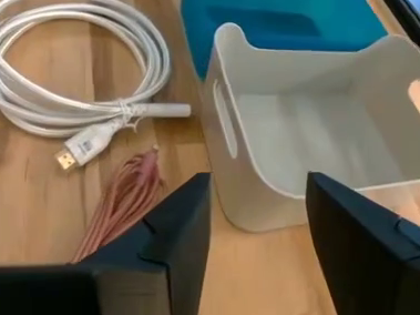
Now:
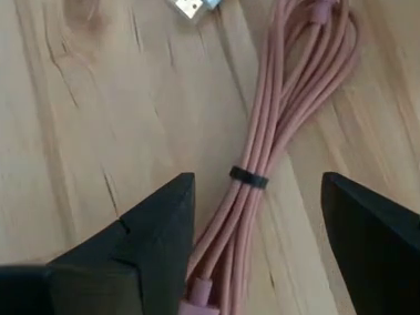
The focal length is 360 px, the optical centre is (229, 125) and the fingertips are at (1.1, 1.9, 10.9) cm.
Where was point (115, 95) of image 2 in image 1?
out of view
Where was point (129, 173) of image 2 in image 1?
out of view
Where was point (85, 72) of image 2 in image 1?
out of view
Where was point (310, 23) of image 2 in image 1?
[135, 184]
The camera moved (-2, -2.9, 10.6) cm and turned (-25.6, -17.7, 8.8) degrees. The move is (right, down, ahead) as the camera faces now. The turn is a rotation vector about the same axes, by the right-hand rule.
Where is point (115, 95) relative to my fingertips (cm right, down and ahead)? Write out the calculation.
Same point in image 1: out of view, so can't triangulate
Depth ~ 14.7 cm
Right of the camera = (x - centre x) * depth / focal length = (115 - 229) * 14.7 / 360 = -4.7 cm
Down from the camera = (y - centre y) * depth / focal length = (95 - 125) * 14.7 / 360 = -1.2 cm
Offset = (right, down, depth) - fingertips = (-4.7, -1.2, 14.7) - (1.1, 1.9, 10.9) = (-5.8, -3.1, 3.8) cm
Between the fingers? no
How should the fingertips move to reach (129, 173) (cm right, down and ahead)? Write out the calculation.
Same point in image 1: out of view, so can't triangulate
Depth ~ 14.1 cm
Right of the camera = (x - centre x) * depth / focal length = (129 - 229) * 14.1 / 360 = -3.9 cm
Down from the camera = (y - centre y) * depth / focal length = (173 - 125) * 14.1 / 360 = 1.9 cm
Offset = (right, down, depth) - fingertips = (-3.9, 1.9, 14.1) - (1.1, 1.9, 10.9) = (-5.0, 0.0, 3.2) cm
Between the fingers? no
